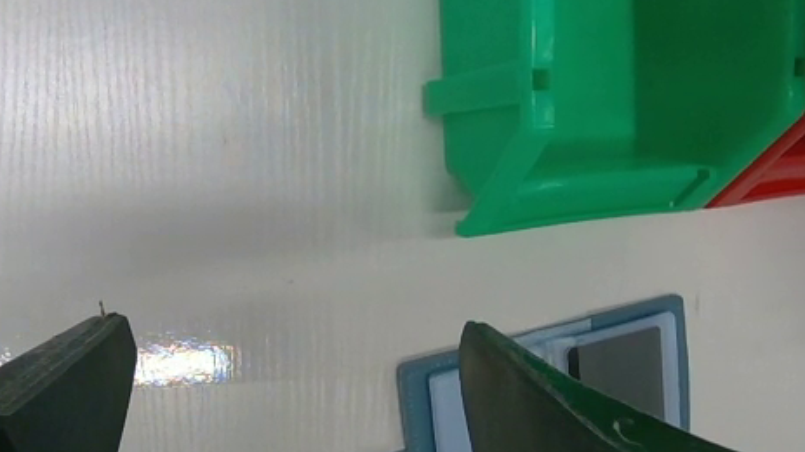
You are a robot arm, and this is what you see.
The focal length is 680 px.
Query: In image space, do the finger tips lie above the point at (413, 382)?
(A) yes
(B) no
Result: A
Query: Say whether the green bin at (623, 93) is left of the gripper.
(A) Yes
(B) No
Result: B
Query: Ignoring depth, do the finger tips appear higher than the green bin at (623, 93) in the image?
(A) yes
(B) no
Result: B
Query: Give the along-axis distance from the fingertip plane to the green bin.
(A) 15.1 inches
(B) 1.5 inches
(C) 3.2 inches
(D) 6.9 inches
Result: D
